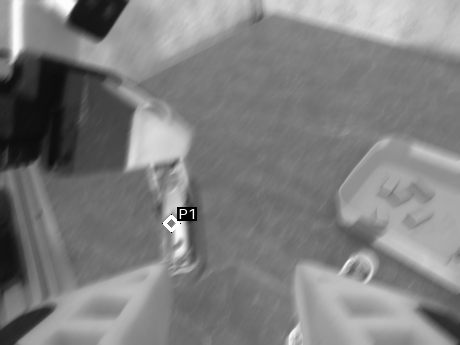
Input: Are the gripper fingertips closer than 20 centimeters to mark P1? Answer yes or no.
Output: Yes
